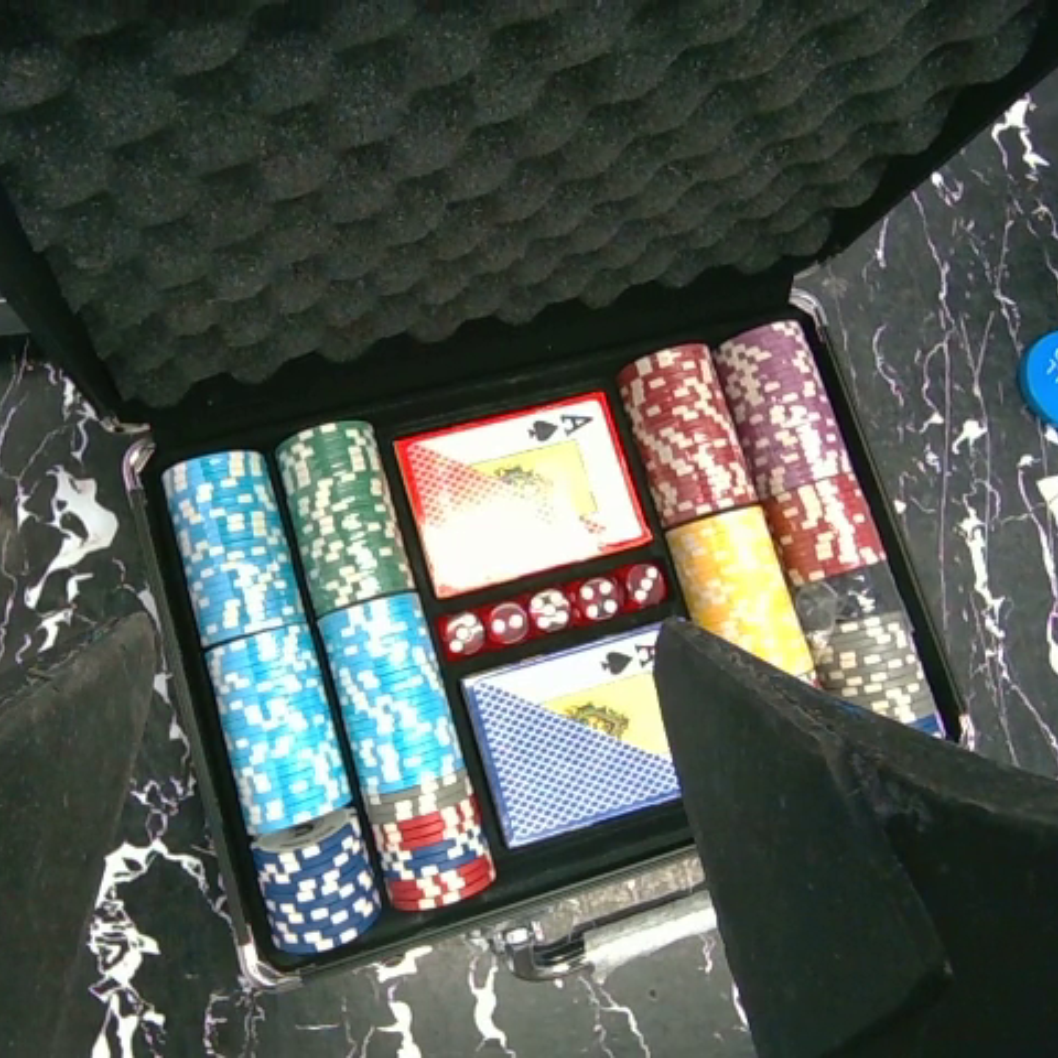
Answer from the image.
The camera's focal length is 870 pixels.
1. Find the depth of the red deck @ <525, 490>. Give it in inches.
14 in
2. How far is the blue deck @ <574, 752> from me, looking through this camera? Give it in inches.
13 in
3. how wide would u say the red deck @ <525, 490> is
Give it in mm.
89 mm
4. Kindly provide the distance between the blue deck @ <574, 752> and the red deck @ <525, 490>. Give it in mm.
104 mm
